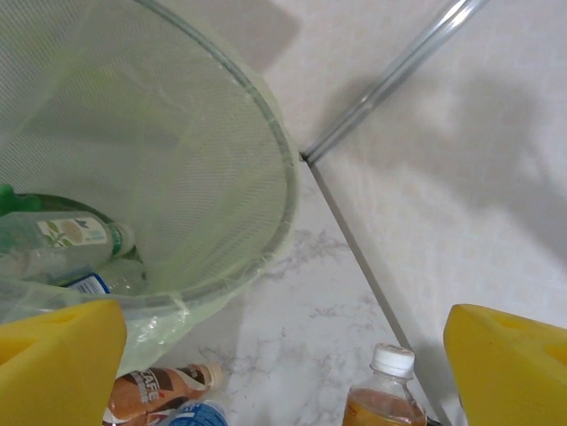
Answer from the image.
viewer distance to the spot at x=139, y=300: 5.6 inches
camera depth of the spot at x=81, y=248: 13.9 inches
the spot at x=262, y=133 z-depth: 11.7 inches
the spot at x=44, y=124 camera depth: 13.0 inches
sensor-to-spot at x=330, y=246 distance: 28.7 inches
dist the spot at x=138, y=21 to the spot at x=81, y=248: 8.8 inches
